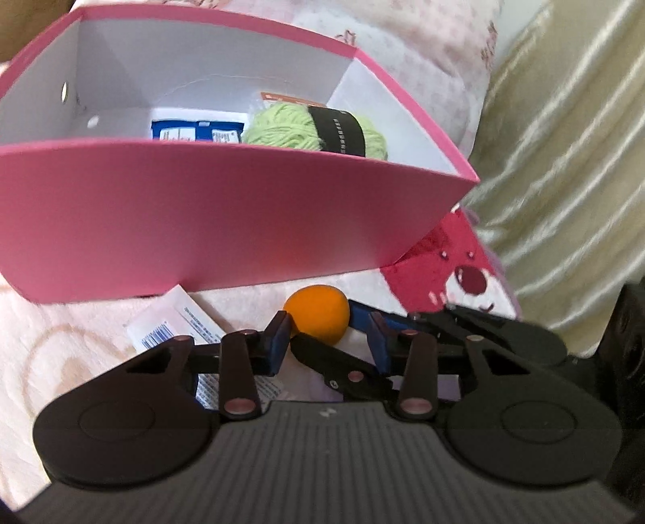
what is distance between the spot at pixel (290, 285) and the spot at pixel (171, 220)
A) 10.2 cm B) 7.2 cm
A)
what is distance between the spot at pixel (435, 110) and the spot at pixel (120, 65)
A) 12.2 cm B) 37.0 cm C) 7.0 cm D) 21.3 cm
B)
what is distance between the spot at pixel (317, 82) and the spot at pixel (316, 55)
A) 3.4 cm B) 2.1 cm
A)
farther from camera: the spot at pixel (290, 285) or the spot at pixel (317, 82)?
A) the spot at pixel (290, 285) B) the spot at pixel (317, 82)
B)
